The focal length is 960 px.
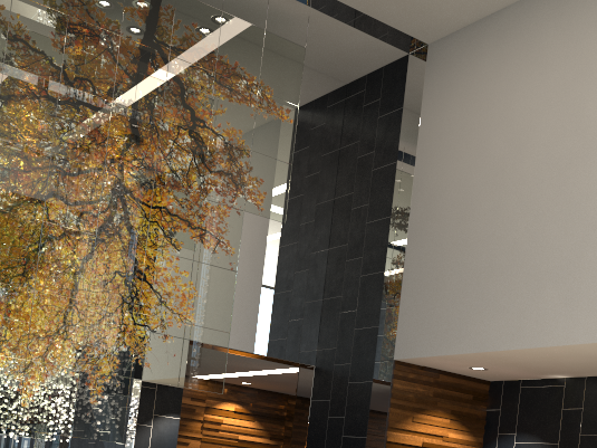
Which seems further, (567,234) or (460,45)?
(460,45)

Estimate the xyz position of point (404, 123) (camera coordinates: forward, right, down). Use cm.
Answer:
(1016, 107, -97)

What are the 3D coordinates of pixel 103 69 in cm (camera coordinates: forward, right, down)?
(866, -162, -122)

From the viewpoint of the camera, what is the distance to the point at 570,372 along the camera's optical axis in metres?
8.78

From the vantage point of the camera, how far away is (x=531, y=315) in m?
7.93

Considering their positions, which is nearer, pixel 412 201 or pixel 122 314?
pixel 122 314

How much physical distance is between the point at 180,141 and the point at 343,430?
10.6 feet

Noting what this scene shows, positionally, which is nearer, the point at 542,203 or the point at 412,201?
the point at 542,203

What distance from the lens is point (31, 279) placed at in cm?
797

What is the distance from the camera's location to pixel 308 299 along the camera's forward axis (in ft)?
34.5

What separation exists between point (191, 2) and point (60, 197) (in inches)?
86.6

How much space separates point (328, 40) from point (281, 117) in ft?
4.04

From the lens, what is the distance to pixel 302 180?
10.7 meters

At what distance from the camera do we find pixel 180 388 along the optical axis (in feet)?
31.2

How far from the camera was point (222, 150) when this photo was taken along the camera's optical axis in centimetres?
916

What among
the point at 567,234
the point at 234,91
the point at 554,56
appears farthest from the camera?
the point at 234,91

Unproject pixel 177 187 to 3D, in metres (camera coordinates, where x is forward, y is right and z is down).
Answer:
(8.85, -1.05, -0.30)

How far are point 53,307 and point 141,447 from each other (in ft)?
6.23

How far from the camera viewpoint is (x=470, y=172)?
29.8ft

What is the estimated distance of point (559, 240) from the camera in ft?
26.0

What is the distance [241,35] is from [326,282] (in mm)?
2681

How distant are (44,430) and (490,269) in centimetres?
403

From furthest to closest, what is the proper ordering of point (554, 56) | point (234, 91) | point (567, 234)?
point (234, 91) > point (554, 56) > point (567, 234)
